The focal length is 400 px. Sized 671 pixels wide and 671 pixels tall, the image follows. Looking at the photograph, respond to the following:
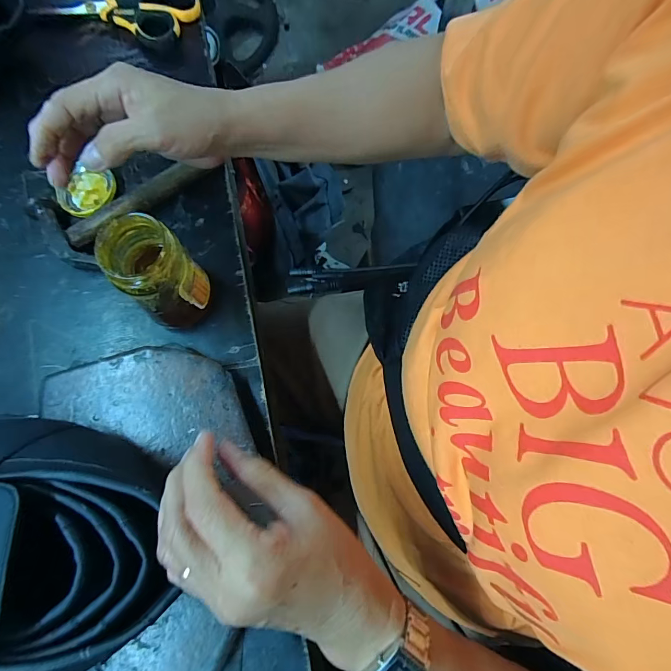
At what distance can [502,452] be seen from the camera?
223 millimetres

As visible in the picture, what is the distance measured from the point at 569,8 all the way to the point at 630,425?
8.30 inches

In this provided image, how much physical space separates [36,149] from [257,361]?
0.219 m

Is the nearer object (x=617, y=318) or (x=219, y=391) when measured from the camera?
(x=617, y=318)

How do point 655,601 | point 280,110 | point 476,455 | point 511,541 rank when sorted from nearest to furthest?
point 655,601
point 511,541
point 476,455
point 280,110

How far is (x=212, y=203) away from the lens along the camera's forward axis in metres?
0.399

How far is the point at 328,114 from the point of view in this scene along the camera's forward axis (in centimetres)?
32.9

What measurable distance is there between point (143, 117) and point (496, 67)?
0.754 feet

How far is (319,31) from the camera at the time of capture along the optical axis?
141.2 centimetres

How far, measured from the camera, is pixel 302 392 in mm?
465

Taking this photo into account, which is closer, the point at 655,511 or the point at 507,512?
the point at 655,511

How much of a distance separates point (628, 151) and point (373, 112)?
20.9 cm

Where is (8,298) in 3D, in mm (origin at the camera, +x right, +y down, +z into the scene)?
(-318, -34, 363)

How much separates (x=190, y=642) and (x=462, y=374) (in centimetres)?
27.6

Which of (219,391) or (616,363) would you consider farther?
(219,391)

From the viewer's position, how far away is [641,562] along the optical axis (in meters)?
0.168

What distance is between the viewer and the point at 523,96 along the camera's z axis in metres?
0.264

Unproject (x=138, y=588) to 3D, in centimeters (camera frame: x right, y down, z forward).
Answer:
(-11.2, 14.5, 20.5)

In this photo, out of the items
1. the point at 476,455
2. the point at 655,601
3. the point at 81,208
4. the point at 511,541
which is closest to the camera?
the point at 655,601

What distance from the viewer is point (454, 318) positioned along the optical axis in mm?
259

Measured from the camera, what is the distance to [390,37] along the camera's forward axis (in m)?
1.154

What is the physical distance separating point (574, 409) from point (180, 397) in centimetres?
27.8

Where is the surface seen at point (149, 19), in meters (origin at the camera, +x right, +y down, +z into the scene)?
(-0.209, -0.348, 0.455)
